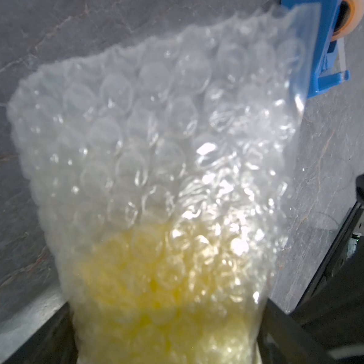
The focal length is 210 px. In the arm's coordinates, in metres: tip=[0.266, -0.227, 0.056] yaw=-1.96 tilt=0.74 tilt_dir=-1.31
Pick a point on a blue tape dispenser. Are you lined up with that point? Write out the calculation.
Blue tape dispenser: pixel (326, 47)
Going straight down, the gripper lands at: (124, 265)
Gap right in the picture ≈ 0.211 m
Gap up in the picture ≈ 0.178 m
Picture right, in the arm's axes = (cos(yaw), sin(yaw)) = (cos(-1.96), sin(-1.96)) = (-0.379, -0.925)
Picture up, in the arm's axes = (-sin(yaw), cos(yaw)) = (0.925, -0.379)
Move = gap right × picture right + gap up × picture up = 0.211 × (-0.379, -0.925) + 0.178 × (0.925, -0.379) = (0.085, -0.263) m
Target = tip + move = (0.266, -0.227) + (0.085, -0.263) = (0.351, -0.490) m
Distance to move = √(0.085² + (-0.263)²) = 0.276 m
Lined up (within 0.02 m)? 0.276 ≥ 0.02, so no
